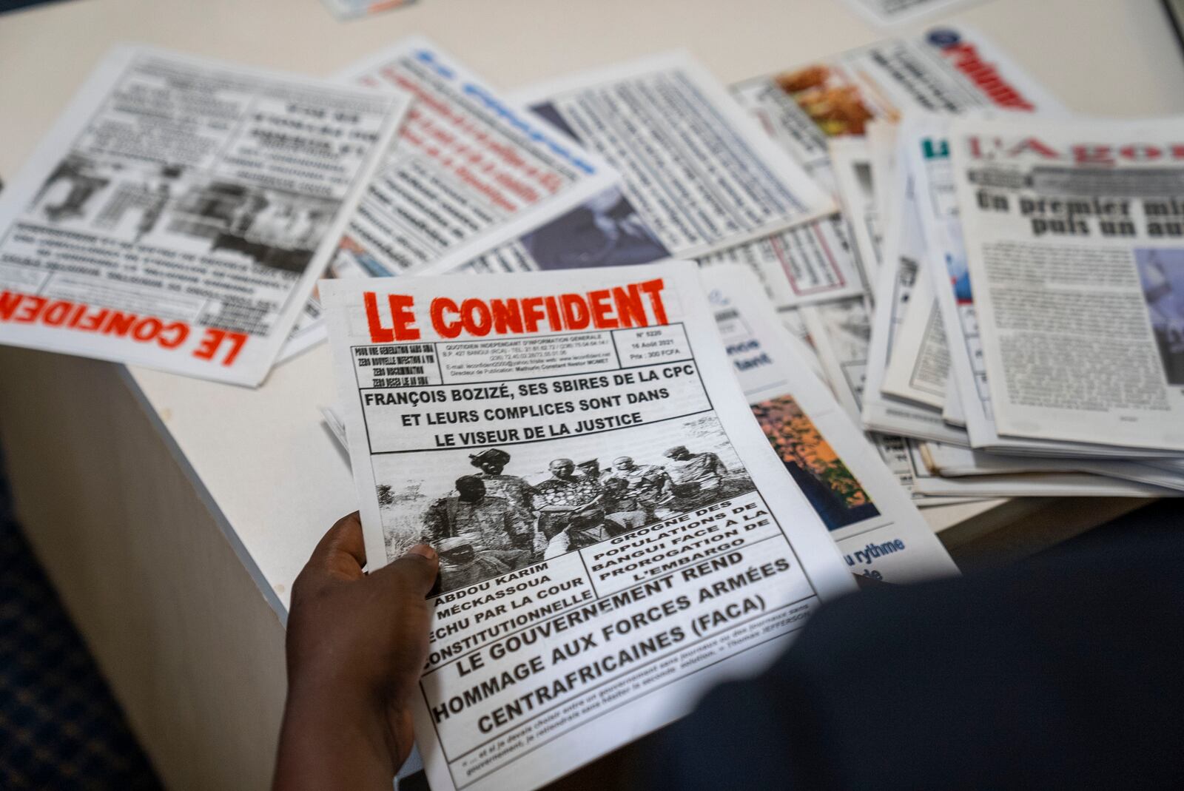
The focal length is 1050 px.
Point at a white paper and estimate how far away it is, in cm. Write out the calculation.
Location: (461, 179)
Opposite edges: (351, 218), (592, 154)
Size in pixels = sqrt((592 - 351)**2 + (218 - 154)**2) = 249 px
True size ~ 19.0 cm
Distance from the camera = focal length * true size / size in pixels = 1050 * 19.0 / 249 = 80.1 cm
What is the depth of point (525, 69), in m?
0.899
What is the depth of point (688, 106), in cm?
87.9
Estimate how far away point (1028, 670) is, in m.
0.429
